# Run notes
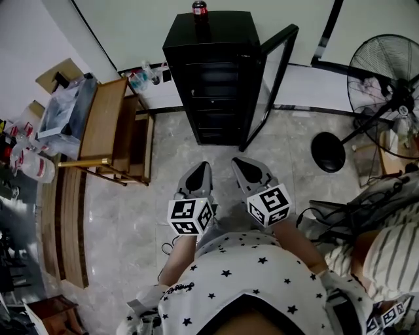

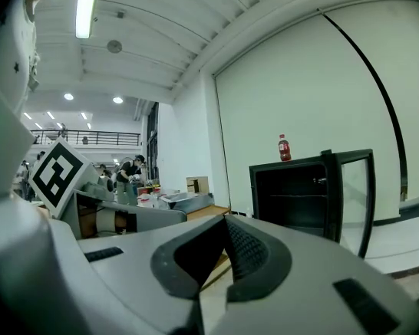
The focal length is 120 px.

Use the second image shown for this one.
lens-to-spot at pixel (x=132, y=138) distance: 5.6 metres
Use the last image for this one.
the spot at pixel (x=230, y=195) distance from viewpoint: 1.4 metres
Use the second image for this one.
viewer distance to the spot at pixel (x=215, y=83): 1.6 metres
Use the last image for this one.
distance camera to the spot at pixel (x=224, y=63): 1.4 metres
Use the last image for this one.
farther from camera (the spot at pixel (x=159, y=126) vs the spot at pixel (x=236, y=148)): The spot at pixel (x=159, y=126)
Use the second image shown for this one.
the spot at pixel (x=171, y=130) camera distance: 2.4 metres
